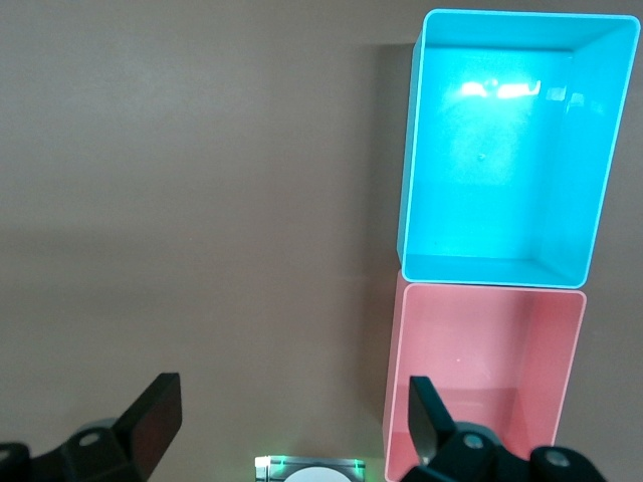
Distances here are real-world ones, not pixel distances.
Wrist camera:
[INFO] the point at (447, 434) → the point at (441, 451) length: 0.4 in
[INFO] viewer distance to the point at (287, 293): 24.3 in
[INFO] the point at (261, 404) camera range: 26.2 in
